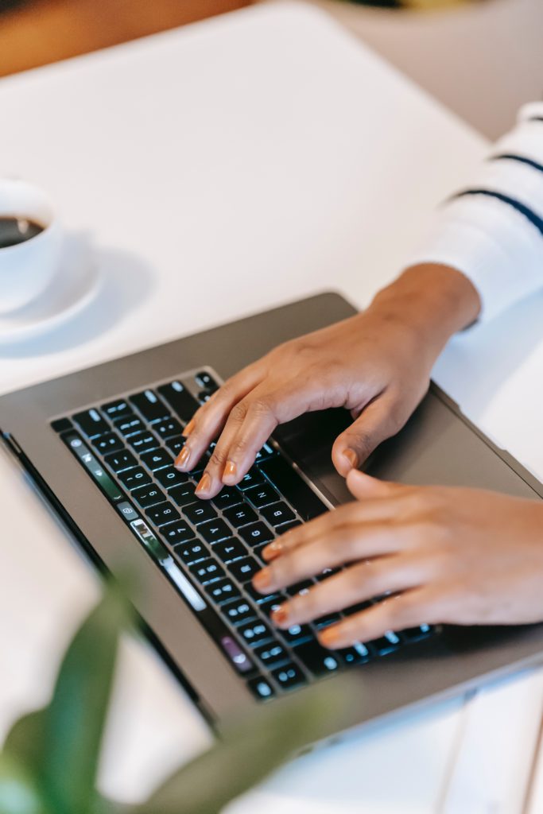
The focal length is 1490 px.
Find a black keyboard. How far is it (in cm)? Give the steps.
Position in the image: (214, 530)
Edges: (106, 403), (331, 673)
Span in pixels = √((331 - 106)² + (673 - 403)²) = 351 px
Actual span ≈ 23.5 cm
Distance = focal length × actual span / span in pixels = 1490 × 23.5 / 351 = 99.8 cm
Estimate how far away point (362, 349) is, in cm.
110.8
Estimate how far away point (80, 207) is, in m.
1.30
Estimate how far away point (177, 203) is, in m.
1.31
